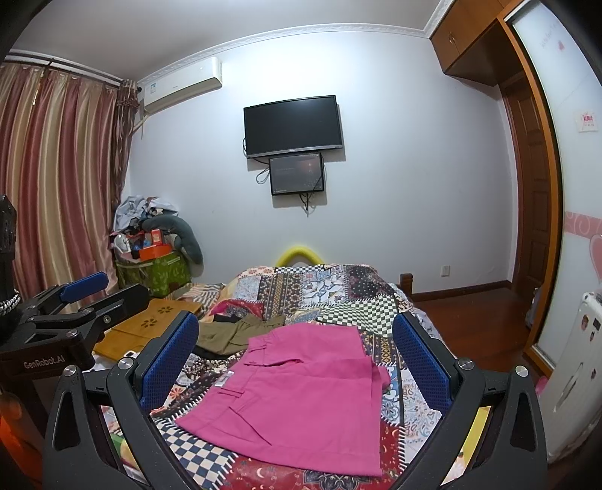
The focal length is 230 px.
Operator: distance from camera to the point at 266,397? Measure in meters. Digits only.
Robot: 0.343
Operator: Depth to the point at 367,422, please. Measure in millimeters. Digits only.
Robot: 290
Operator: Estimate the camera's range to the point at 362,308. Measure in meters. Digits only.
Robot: 0.772
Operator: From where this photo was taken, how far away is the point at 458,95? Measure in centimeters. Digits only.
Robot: 133.0
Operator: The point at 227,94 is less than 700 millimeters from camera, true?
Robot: No.
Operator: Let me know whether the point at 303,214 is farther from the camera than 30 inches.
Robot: Yes.
